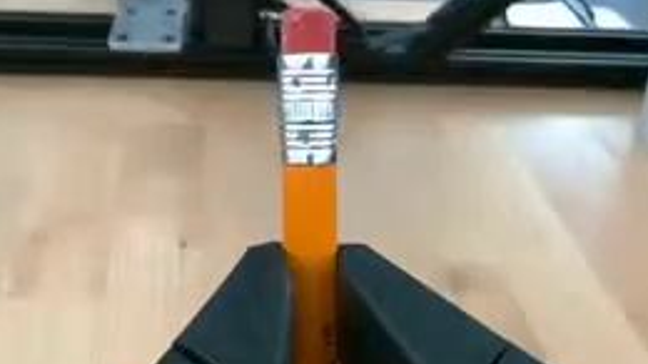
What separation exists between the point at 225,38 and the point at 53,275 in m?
0.246

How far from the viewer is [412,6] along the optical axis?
27.34 inches

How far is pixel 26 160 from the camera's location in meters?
0.442

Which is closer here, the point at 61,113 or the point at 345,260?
the point at 345,260

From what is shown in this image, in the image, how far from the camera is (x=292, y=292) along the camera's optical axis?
93mm

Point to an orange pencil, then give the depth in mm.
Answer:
(307,213), 103 mm

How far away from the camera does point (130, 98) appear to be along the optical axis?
0.518 m

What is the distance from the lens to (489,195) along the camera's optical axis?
460 mm

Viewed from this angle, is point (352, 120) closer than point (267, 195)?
No

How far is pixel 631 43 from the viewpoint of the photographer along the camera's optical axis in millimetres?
632

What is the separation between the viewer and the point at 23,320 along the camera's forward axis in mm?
336

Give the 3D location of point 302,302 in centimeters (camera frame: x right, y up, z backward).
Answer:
(-0.3, -1.5, -10.0)

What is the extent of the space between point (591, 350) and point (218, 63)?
307 millimetres

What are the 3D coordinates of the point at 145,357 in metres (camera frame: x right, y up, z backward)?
(-0.073, -0.071, -0.326)

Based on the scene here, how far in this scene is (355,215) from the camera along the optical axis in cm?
43.0

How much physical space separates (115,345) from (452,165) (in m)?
0.235

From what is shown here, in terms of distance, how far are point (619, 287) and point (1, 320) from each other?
28.3 centimetres

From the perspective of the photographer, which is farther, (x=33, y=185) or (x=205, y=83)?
(x=205, y=83)
